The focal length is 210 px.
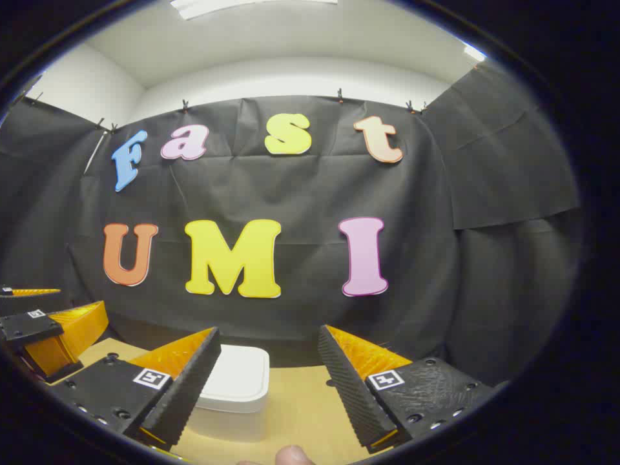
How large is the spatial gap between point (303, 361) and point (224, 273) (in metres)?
0.481

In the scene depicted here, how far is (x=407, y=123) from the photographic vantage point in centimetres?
82.0

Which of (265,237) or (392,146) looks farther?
(392,146)

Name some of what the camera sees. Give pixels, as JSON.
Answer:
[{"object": "bin", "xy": [235, 387]}]

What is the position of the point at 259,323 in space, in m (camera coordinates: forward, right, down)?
(0.624, -0.158, 0.351)

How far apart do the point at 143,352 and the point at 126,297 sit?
28.2 centimetres

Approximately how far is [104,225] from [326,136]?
43.38 inches

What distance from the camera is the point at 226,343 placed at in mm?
588

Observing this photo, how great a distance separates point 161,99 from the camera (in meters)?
0.780

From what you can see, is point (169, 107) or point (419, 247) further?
point (169, 107)

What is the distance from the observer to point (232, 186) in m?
0.720

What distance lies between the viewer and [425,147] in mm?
783

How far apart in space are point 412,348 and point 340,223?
0.658 m

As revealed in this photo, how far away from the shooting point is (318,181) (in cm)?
74.8

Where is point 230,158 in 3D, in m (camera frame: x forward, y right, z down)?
(0.747, -0.310, -0.346)

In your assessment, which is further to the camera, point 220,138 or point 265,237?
point 220,138

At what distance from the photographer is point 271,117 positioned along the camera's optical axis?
0.792 meters

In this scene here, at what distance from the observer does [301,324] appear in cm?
64.1
